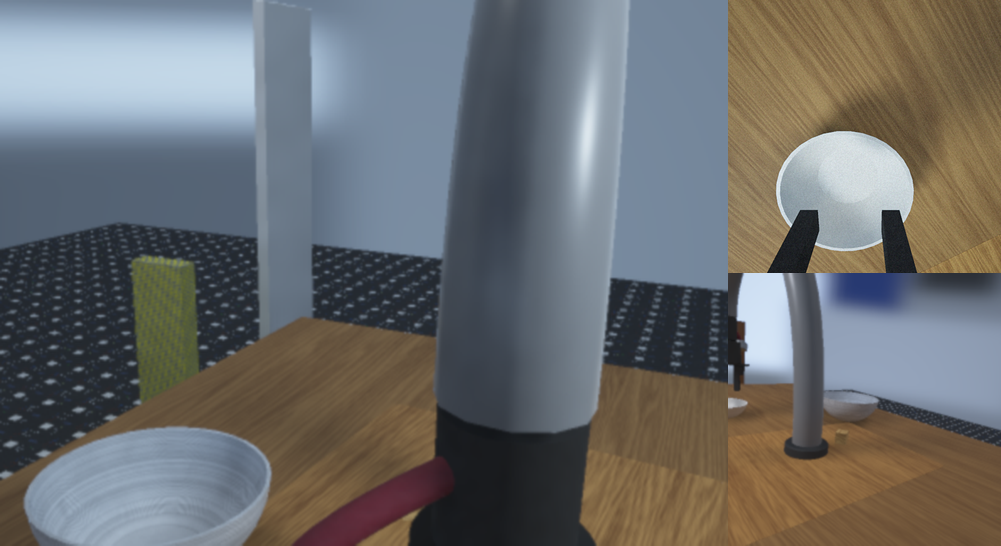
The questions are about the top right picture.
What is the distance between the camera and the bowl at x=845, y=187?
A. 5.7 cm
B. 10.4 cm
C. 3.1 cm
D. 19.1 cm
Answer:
D.
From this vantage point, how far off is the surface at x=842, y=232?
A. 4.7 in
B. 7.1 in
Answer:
B.
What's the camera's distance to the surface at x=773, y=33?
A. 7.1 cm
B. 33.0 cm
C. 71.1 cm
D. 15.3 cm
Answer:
D.
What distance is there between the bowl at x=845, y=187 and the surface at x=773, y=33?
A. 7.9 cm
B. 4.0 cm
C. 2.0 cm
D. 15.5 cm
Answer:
D.
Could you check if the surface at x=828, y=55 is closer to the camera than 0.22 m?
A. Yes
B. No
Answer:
A.
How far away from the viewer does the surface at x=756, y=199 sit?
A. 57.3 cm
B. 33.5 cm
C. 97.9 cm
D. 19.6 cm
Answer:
D.
